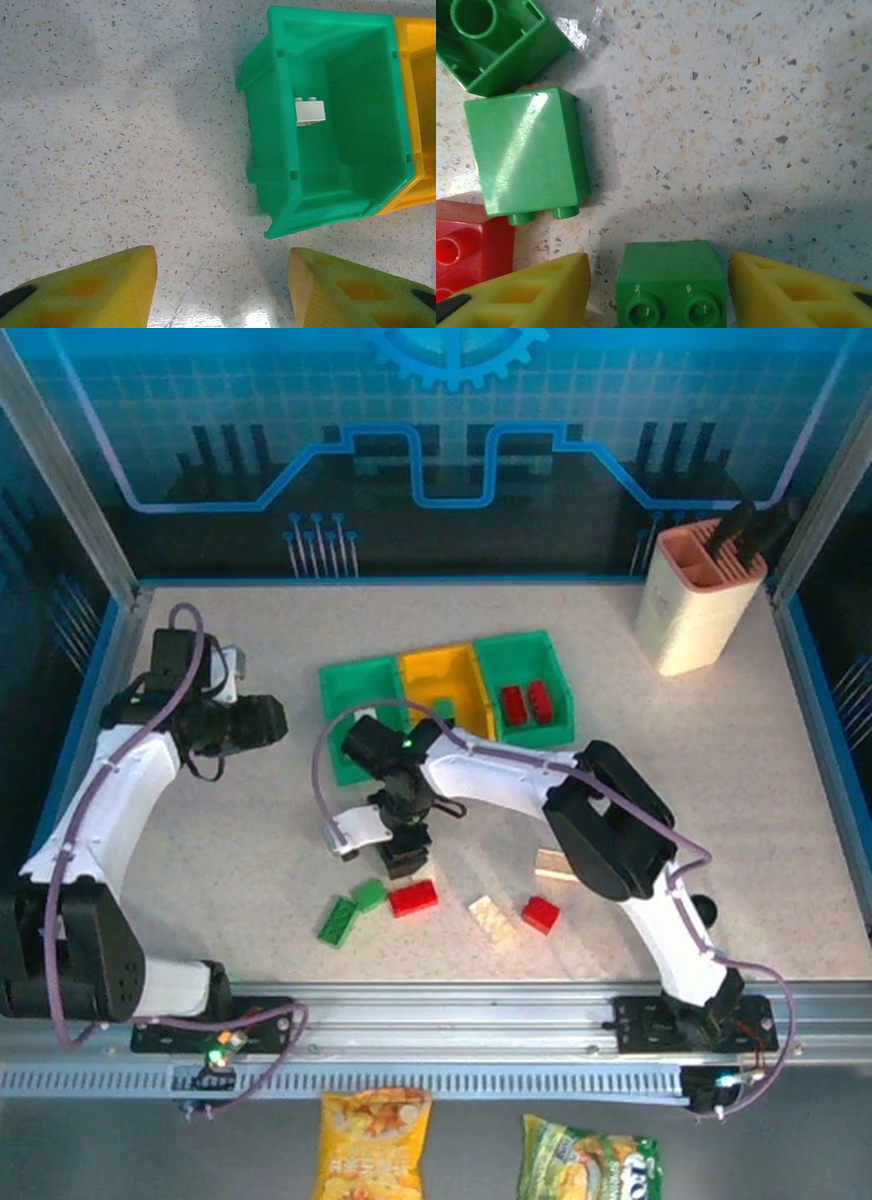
Could you tell me how far to the left or right the overturned green brick at <493, 41> is from the fingers? 2.0 inches left
What translation of the gripper, in its own frame, lands the fingertips on the red brick at <467, 253>? 2.4 inches left, 0.5 inches up, 0.3 inches back
Compute the distance along the gripper's forward axis from the finger tips to the overturned green brick at <493, 41>. Roughly 0.8 inches
you need to point at the overturned green brick at <493, 41> - up or down in your camera picture? Up
